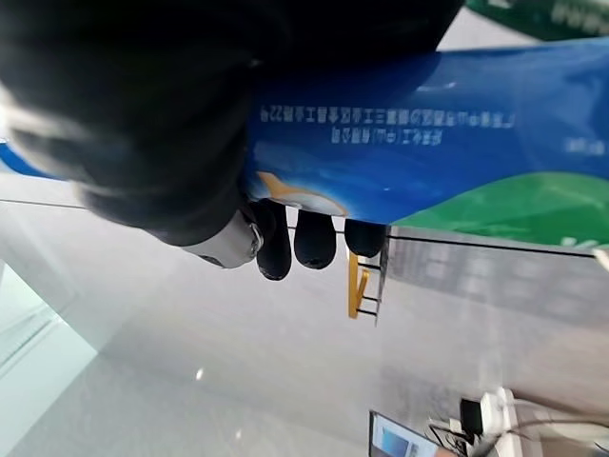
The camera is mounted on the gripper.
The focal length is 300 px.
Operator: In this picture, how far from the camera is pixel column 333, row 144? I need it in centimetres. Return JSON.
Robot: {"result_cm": 7.4}
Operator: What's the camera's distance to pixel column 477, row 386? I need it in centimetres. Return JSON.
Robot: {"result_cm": 73.5}
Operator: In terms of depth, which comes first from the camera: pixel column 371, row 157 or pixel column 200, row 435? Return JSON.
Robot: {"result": "pixel column 371, row 157"}
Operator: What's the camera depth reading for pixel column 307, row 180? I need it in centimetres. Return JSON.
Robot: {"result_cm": 8.2}
